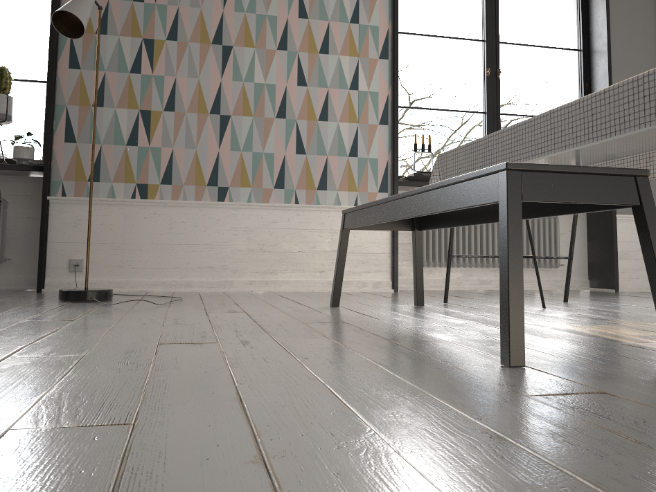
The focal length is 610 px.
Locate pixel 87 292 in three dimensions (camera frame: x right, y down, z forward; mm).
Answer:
(-1182, 226, 3034)

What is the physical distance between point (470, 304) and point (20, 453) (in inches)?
105

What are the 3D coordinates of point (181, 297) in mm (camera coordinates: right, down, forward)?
(-835, 289, 3516)

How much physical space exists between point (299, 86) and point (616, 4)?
2.74 meters

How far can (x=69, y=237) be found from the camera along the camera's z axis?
12.7 ft

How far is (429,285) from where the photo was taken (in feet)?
15.5

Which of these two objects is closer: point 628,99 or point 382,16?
point 628,99

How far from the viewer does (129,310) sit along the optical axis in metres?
2.65

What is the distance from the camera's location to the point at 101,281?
3.90 m

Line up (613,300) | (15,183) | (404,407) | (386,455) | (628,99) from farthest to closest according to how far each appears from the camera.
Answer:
(15,183) → (613,300) → (628,99) → (404,407) → (386,455)

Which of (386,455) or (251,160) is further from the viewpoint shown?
(251,160)

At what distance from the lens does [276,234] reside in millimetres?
4176

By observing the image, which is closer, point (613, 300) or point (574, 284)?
point (613, 300)

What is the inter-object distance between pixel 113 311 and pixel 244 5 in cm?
251

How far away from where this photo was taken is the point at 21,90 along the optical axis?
32.3 m

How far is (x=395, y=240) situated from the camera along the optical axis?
4.34m

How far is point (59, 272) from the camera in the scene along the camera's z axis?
3861 millimetres

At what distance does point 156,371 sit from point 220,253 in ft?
9.45

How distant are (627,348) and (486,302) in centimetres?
176

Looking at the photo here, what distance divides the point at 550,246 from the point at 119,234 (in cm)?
325

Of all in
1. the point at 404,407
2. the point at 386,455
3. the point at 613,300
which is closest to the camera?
the point at 386,455

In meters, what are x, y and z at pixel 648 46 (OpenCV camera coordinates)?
(2.62, -1.62, 4.90)

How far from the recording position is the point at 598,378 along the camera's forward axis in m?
1.22
